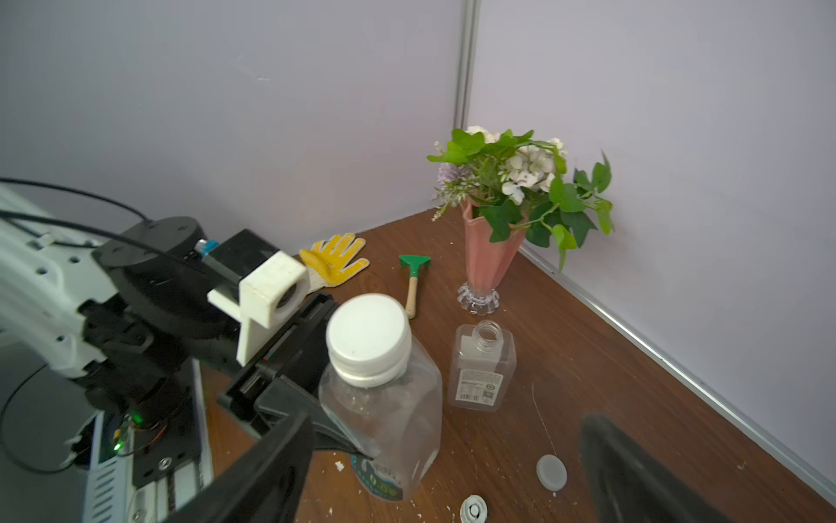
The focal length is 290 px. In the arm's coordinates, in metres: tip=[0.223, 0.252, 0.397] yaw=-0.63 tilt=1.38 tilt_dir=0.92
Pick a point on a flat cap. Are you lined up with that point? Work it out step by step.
Flat cap: at (551, 471)
Where the gripper would land if lowered straight down: below the picture
Gap right in the picture ≈ 0.200 m
Gap up in the picture ≈ 0.121 m
Picture right, in the arm's axes = (cos(yaw), sin(yaw)) = (cos(-0.63), sin(-0.63)) = (0.808, -0.589)
Picture up, in the arm's axes = (-sin(yaw), cos(yaw)) = (0.589, 0.808)
Move = gap right × picture right + gap up × picture up = 0.200 × (0.808, -0.589) + 0.121 × (0.589, 0.808) = (0.233, -0.020) m
New position = tip + move = (0.223, 0.252) + (0.233, -0.020) = (0.456, 0.232) m
Distance to move = √(0.233² + (-0.020)²) = 0.234 m
Lined up (within 0.02 m)? 0.234 ≥ 0.02, so no
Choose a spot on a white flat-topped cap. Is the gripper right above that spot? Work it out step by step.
White flat-topped cap: at (368, 334)
Where the gripper would land if lowered straight down: below the picture
Gap right in the picture ≈ -0.030 m
Gap up in the picture ≈ 0.048 m
Picture right, in the arm's axes = (cos(yaw), sin(yaw)) = (cos(-0.63), sin(-0.63)) = (0.808, -0.589)
Picture up, in the arm's axes = (-sin(yaw), cos(yaw)) = (0.589, 0.808)
Move = gap right × picture right + gap up × picture up = -0.030 × (0.808, -0.589) + 0.048 × (0.589, 0.808) = (0.004, 0.056) m
New position = tip + move = (0.223, 0.252) + (0.004, 0.056) = (0.227, 0.308) m
Distance to move = √(0.004² + 0.056²) = 0.056 m
Lined up (within 0.02 m)? 0.056 ≥ 0.02, so no
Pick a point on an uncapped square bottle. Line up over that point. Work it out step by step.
Uncapped square bottle: at (481, 367)
Where the gripper would land if lowered straight down: below the picture
Gap right in the picture ≈ 0.085 m
Gap up in the picture ≈ 0.193 m
Picture right, in the arm's axes = (cos(yaw), sin(yaw)) = (cos(-0.63), sin(-0.63)) = (0.808, -0.589)
Picture up, in the arm's axes = (-sin(yaw), cos(yaw)) = (0.589, 0.808)
Move = gap right × picture right + gap up × picture up = 0.085 × (0.808, -0.589) + 0.193 × (0.589, 0.808) = (0.182, 0.106) m
New position = tip + move = (0.223, 0.252) + (0.182, 0.106) = (0.405, 0.358) m
Distance to move = √(0.182² + 0.106²) = 0.211 m
Lined up before moving (within 0.02 m)? 0.211 ≥ 0.02, so no
